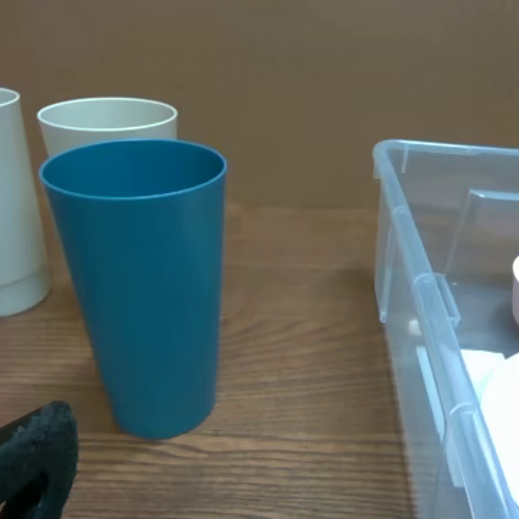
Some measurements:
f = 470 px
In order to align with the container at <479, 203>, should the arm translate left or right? right
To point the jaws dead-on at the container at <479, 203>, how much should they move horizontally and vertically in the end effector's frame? 15.3 cm right, 6.8 cm down
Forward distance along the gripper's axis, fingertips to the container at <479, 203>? ~33.3 cm
